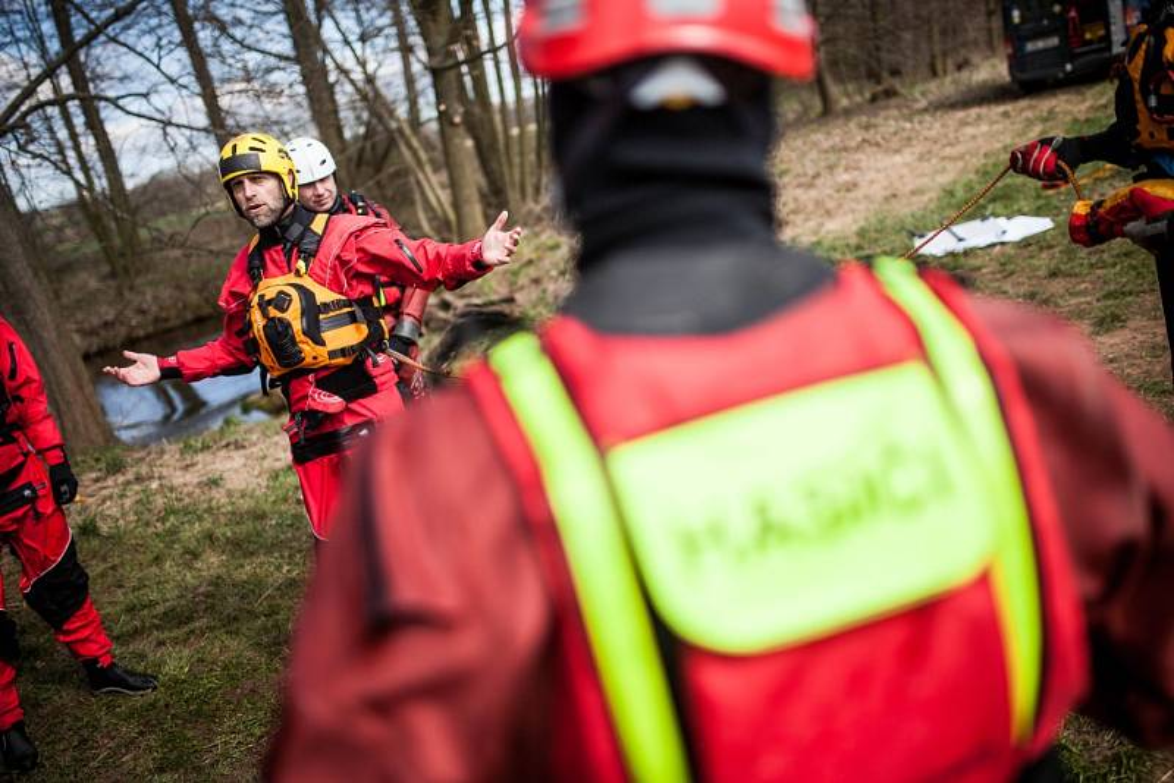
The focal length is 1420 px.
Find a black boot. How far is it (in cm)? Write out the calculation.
Pixel: (118, 679)
Edge pixels: (85, 672), (157, 686)
Size in pixels = √((157 - 85)² + (686 - 672)²) = 73 px
True size ≈ 25.1 cm
Distance = focal length × true size / size in pixels = 1420 × 25.1 / 73 = 488.2 cm
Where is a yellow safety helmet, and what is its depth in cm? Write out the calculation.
Pixel: (256, 163)
Edge pixels: (220, 154), (297, 172)
Size in pixels = √((297 - 220)² + (172 - 154)²) = 79 px
True size ≈ 23.9 cm
Distance = focal length × true size / size in pixels = 1420 × 23.9 / 79 = 429.6 cm
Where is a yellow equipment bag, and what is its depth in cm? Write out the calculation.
Pixel: (308, 317)
Edge pixels: (250, 273), (373, 348)
Size in pixels = √((373 - 250)² + (348 - 273)²) = 144 px
True size ≈ 43.7 cm
Distance = focal length × true size / size in pixels = 1420 × 43.7 / 144 = 430.9 cm
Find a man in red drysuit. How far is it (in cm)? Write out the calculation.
Pixel: (344, 274)
Edge pixels: (279, 142), (311, 530)
Size in pixels = √((311 - 279)² + (530 - 142)²) = 389 px
True size ≈ 120.4 cm
Distance = focal length × true size / size in pixels = 1420 × 120.4 / 389 = 439.5 cm
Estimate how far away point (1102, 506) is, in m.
2.228
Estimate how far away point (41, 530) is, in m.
4.530
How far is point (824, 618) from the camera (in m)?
2.122
